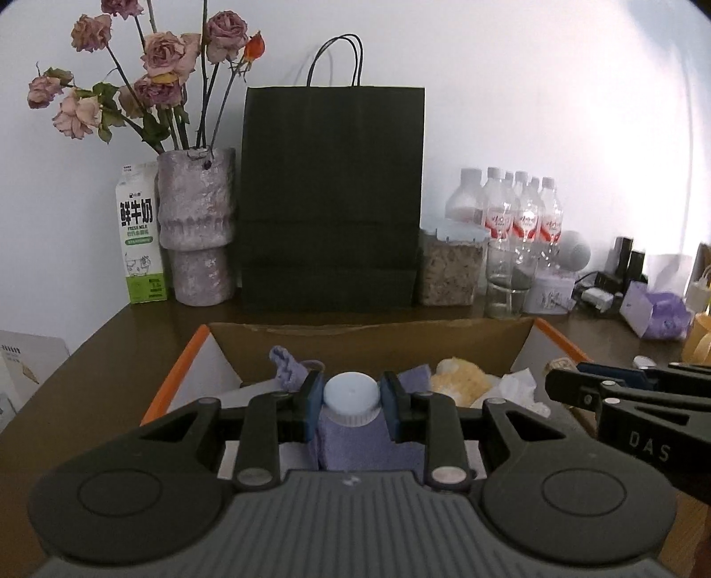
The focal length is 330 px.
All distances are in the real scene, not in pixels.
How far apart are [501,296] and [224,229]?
1.422ft

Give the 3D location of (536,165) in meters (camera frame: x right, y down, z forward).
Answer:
(0.355, -0.256, 0.537)

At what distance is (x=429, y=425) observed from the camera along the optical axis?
0.263ft

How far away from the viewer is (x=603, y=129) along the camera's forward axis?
502 millimetres

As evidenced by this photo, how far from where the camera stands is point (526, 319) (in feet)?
1.02

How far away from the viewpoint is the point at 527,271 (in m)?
0.50

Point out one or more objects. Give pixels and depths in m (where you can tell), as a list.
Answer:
- water bottles (520, 209)
- pale blue screw cap (351, 394): 0.121 m
- purple cloth (289, 367): 0.181 m
- black paper bag (331, 195): 0.438 m
- milk carton (140, 235): 0.453 m
- brown bench (89, 378): 0.288 m

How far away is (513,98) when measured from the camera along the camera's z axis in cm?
48.6

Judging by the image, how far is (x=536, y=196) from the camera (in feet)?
1.74

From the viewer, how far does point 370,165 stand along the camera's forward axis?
0.42 meters

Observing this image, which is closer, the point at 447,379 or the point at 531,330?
the point at 447,379

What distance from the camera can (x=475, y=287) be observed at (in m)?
0.51

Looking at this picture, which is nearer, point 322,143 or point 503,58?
point 322,143

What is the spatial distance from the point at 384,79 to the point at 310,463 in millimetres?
559

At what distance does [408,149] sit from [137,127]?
39.1cm

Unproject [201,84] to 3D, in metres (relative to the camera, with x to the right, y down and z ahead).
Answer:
(-0.251, -0.351, 0.422)

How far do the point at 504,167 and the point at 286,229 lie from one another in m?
0.41

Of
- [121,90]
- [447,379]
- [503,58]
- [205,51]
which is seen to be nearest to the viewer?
[447,379]
